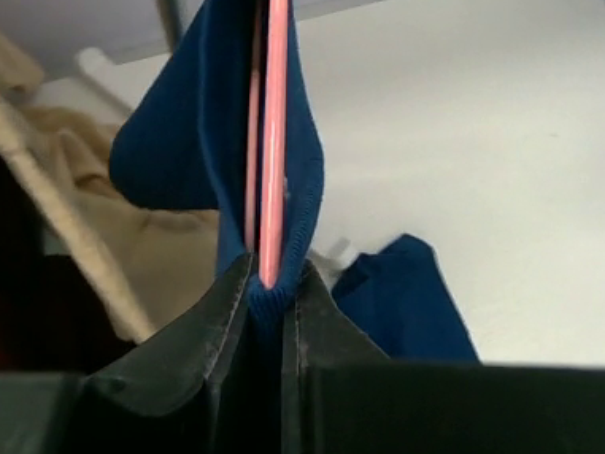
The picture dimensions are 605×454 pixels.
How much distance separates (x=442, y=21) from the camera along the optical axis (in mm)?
755

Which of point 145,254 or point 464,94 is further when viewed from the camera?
point 464,94

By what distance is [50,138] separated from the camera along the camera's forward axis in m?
0.578

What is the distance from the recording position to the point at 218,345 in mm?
93

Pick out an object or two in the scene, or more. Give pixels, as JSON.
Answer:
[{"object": "tan garment", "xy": [48, 173]}, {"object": "hanger", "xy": [272, 46]}]

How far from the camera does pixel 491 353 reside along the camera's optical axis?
0.586 metres

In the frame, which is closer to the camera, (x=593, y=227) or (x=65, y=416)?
(x=65, y=416)

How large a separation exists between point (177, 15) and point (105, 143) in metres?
0.209

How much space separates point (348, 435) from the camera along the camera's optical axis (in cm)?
3.2

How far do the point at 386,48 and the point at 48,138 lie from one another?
0.395 meters

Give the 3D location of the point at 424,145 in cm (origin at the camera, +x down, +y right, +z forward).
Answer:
(-9.0, 13.3, 67.7)

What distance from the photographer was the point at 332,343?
3.58 inches

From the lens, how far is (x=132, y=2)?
26.08 inches

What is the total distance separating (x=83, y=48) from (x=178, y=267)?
1.035ft

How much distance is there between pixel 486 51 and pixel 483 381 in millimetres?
769

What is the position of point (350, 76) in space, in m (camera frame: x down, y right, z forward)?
(-0.173, 0.055, 0.710)

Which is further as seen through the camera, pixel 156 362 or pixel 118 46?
pixel 118 46

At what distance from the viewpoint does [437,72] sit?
28.36 inches
